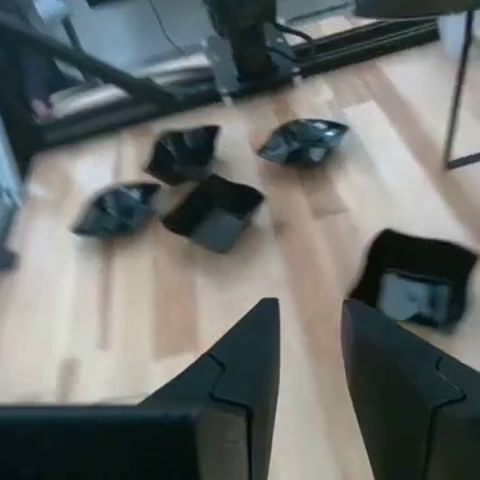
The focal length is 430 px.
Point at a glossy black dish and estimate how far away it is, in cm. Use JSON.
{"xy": [211, 218], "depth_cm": 47.4}
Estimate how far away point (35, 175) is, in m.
0.619
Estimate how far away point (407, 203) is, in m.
0.447
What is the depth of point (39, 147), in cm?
65.5
